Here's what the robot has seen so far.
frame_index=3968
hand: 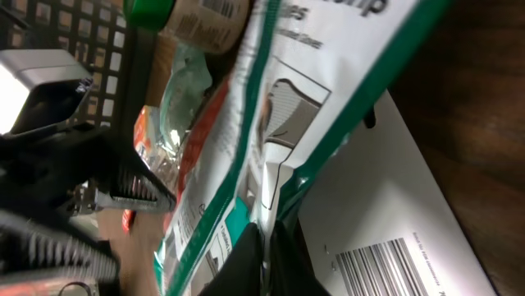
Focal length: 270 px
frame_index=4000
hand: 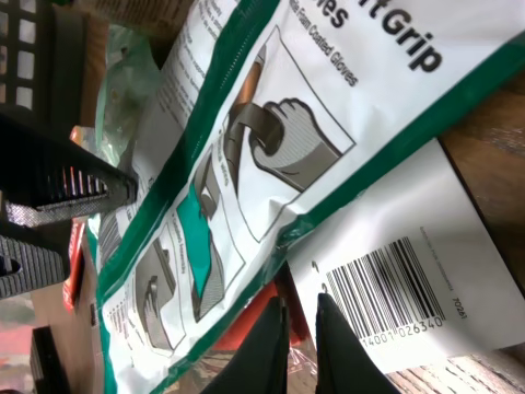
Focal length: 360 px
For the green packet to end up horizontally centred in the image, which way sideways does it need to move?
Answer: Left
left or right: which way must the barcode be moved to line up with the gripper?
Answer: Left
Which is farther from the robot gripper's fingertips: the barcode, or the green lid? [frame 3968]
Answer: The green lid
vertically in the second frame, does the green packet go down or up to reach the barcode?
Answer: Down
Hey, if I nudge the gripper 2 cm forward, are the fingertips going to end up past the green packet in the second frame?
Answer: No
